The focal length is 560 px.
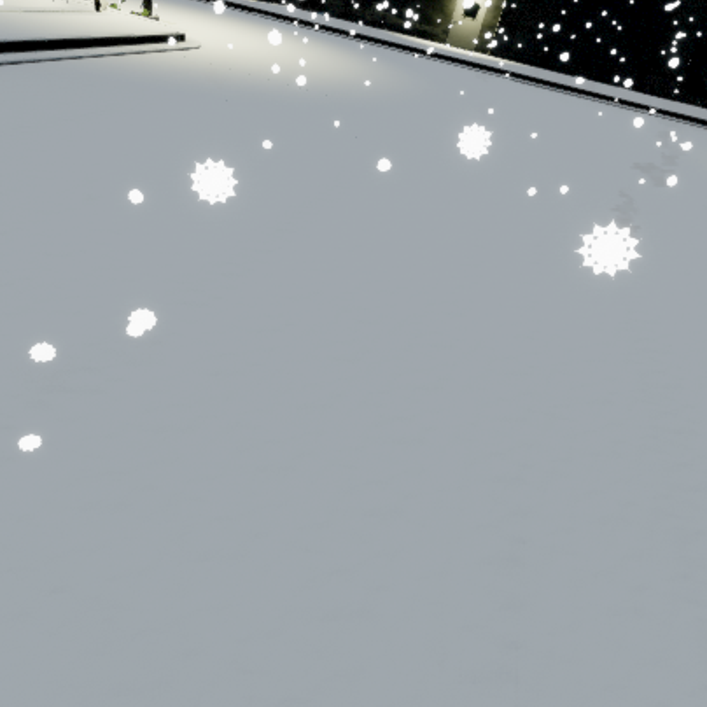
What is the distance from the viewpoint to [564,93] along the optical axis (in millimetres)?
23008

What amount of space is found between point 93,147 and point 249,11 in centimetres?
2239

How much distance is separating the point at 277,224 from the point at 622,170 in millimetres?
9414

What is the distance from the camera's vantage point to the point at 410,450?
3489 mm

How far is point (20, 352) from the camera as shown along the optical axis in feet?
11.3

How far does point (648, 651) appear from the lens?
2.70m

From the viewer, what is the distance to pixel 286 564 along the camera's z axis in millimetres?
2626

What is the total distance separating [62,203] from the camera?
5333mm

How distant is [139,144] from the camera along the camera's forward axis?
7.30 metres

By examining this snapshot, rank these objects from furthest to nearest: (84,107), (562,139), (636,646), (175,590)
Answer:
(562,139) > (84,107) > (636,646) > (175,590)

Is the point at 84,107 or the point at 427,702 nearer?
the point at 427,702

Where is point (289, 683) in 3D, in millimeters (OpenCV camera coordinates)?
(-261, 1321, 2200)

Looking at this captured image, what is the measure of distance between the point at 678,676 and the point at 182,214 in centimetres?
536

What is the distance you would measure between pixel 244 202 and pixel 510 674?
5.37 meters

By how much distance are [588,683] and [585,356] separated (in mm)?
3055

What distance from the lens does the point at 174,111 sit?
355 inches

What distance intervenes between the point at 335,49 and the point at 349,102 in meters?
9.26

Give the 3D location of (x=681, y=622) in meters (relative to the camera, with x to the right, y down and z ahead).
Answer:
(1.64, 1.36, 2.88)

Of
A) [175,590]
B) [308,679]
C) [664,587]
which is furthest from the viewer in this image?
[664,587]

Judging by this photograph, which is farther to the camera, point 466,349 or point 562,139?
point 562,139

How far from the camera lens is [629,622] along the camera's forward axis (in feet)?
9.23

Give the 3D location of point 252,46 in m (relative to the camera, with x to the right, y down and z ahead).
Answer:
(-3.07, -9.21, 16.89)

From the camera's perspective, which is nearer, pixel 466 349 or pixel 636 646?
pixel 636 646
